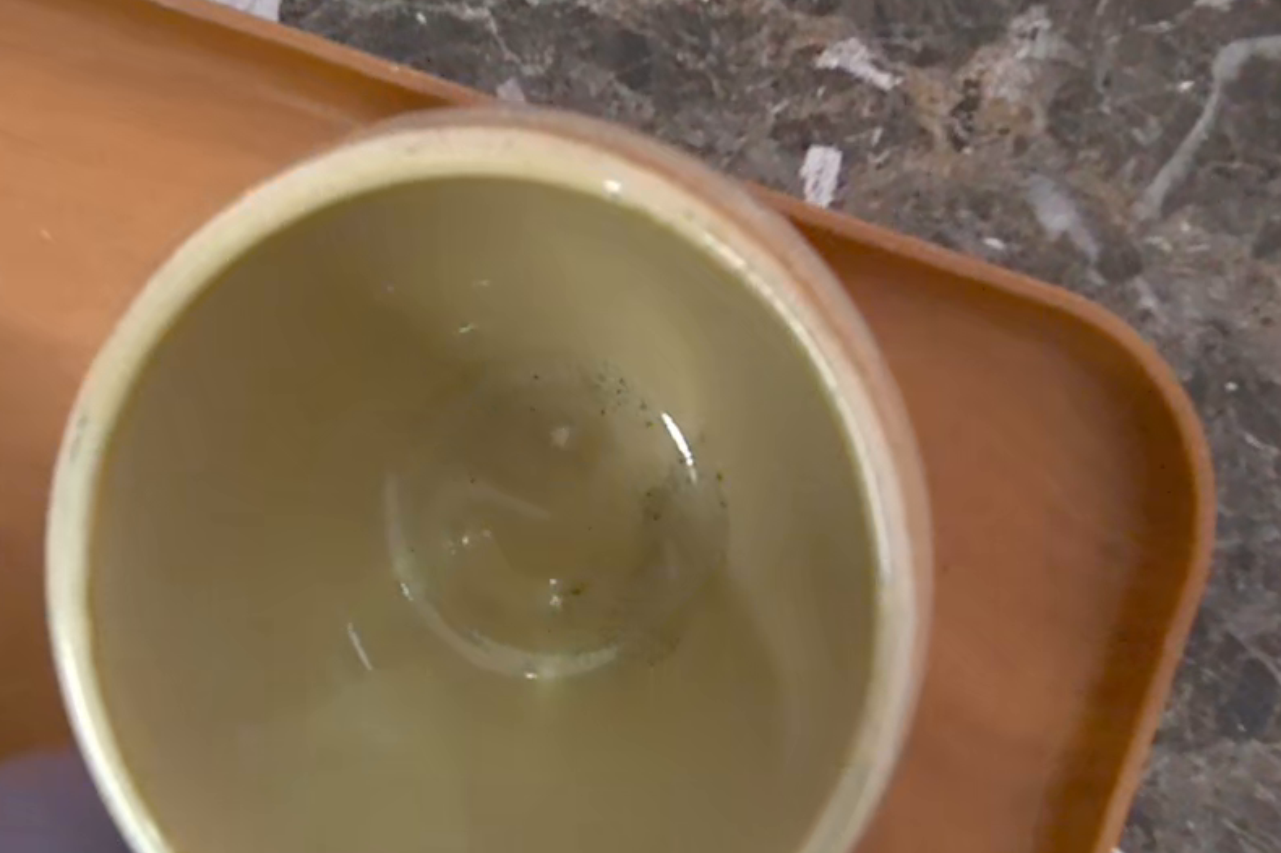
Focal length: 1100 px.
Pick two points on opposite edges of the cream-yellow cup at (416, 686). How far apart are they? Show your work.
Actual size ≈ 8.4 cm
Opposite edges: (106, 796), (923, 508)
Size in pixels = √((923 − 106)² + (796 − 508)²) = 866 px
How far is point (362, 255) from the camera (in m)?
0.12
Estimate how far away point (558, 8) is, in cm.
19.4
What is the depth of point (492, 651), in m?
0.19
